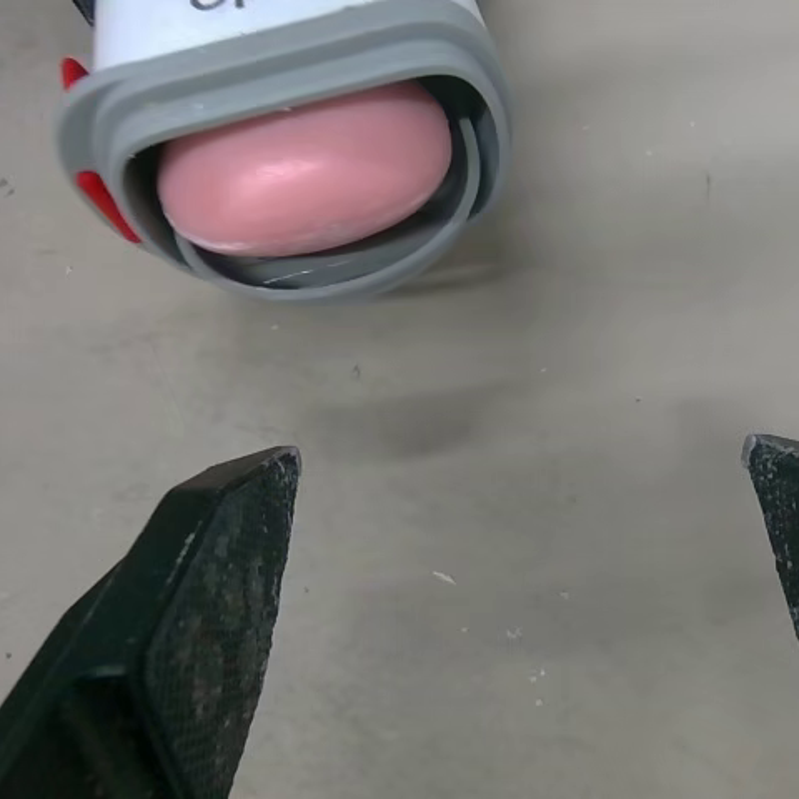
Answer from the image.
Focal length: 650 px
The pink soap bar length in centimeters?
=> 4.4 centimeters
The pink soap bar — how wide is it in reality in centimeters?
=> 2.0 centimeters
